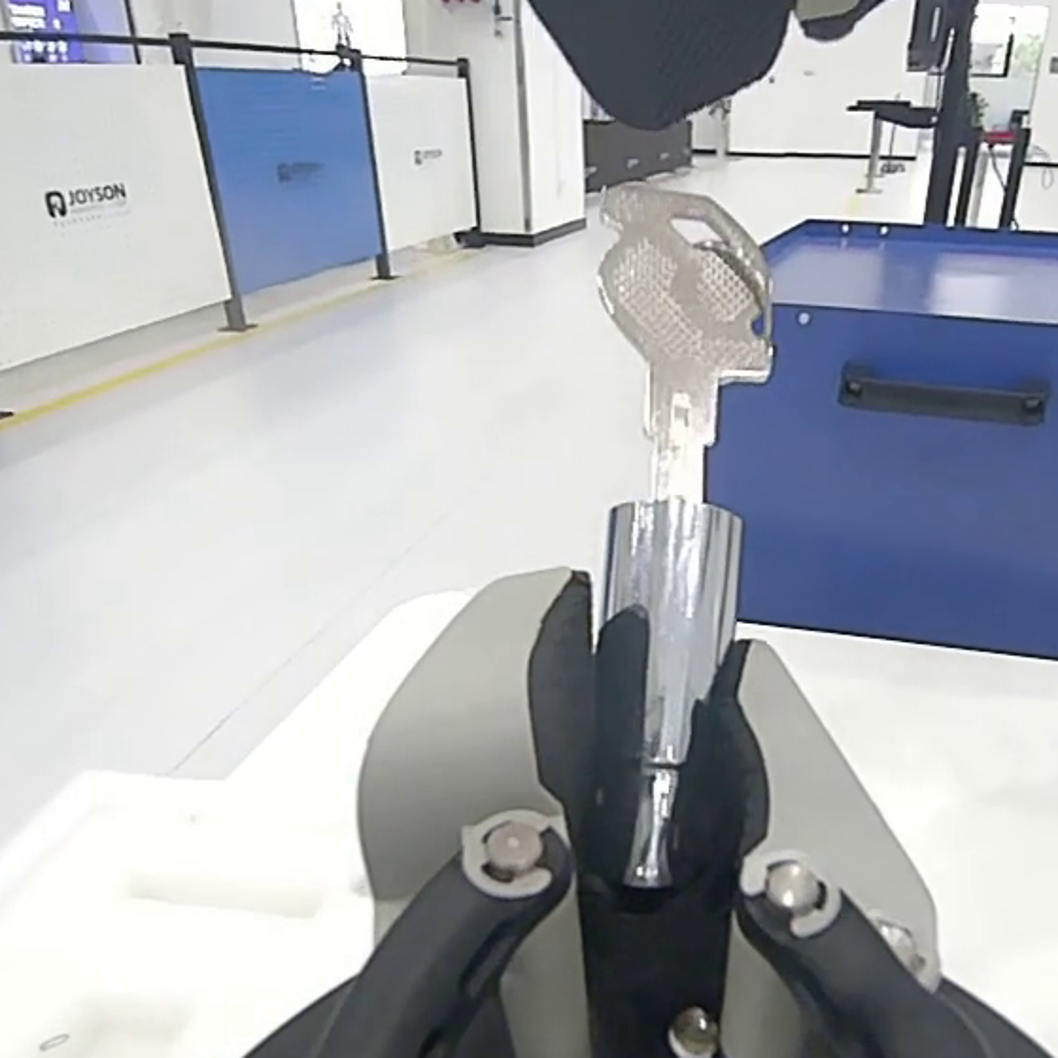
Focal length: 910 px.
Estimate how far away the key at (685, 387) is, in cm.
12.6
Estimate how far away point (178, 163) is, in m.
3.627
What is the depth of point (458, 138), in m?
5.765
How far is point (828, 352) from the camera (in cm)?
64.0
